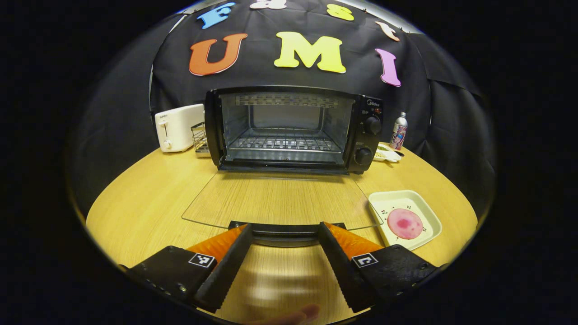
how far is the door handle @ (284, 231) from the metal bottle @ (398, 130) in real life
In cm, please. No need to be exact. around 58 centimetres
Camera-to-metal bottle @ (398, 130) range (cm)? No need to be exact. around 43 centimetres
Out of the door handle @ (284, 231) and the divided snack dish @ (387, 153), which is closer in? the door handle
